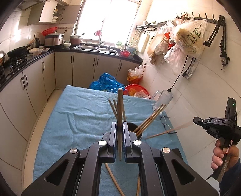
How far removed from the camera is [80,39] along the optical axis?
1.33m

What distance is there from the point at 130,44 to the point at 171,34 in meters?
1.25

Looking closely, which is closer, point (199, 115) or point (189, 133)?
point (199, 115)

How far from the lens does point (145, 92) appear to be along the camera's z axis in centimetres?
101.9

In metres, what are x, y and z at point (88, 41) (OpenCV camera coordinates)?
(-0.648, -1.208, 1.547)

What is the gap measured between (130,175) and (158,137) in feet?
0.82

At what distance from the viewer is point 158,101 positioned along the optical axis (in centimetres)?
56.3

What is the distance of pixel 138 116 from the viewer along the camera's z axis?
20.19 inches

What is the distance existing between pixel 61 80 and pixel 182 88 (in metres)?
1.74

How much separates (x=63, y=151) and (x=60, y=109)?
0.21 m

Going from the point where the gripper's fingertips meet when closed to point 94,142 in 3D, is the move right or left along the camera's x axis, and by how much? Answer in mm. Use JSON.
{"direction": "left", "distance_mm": 99}

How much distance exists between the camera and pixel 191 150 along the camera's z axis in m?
0.42

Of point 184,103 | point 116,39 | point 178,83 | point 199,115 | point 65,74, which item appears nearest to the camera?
point 199,115

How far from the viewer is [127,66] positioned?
1.40 meters

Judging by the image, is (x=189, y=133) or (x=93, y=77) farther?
(x=93, y=77)

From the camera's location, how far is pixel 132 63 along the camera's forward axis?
1.37 m

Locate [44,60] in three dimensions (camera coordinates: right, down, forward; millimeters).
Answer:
(-1002, -531, 844)

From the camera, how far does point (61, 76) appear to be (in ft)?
4.39

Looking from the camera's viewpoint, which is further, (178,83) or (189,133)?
(178,83)

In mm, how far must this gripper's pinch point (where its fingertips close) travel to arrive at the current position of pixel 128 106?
434

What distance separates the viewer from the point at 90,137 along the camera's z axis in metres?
0.33

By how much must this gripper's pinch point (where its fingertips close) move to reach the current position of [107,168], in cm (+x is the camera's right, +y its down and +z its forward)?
(-4.2, 20.1, 12.4)

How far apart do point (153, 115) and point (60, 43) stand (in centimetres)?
161.9

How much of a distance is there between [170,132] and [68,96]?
2.079 feet

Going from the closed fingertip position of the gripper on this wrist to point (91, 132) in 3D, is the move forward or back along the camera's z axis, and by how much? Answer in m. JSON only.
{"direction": "forward", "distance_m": 0.224}

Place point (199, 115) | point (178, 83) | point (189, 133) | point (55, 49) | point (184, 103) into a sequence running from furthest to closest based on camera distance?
1. point (55, 49)
2. point (178, 83)
3. point (184, 103)
4. point (189, 133)
5. point (199, 115)

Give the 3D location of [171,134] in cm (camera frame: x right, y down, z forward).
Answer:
(31.1, 20.7, 46.5)
